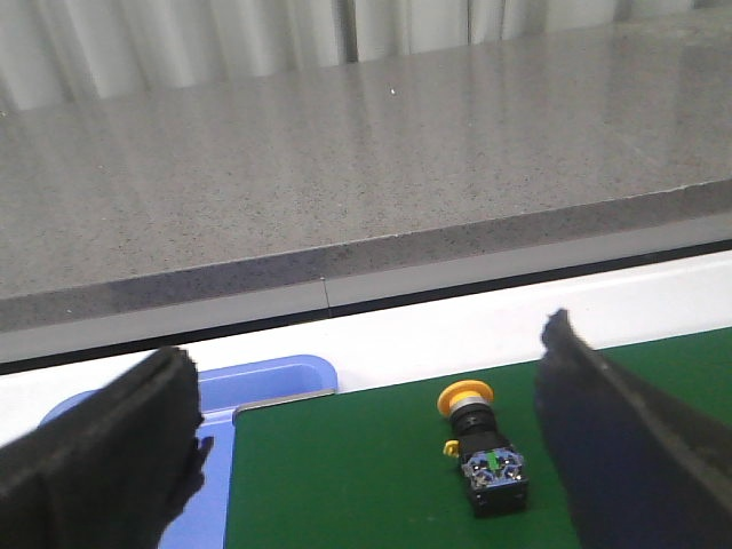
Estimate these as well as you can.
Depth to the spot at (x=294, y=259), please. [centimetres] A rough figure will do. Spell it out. fifty-six centimetres
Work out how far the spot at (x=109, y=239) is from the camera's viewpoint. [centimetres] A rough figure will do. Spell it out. sixty-two centimetres
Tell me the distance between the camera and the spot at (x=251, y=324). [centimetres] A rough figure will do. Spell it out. sixty centimetres
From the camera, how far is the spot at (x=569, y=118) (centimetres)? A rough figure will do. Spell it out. seventy-five centimetres
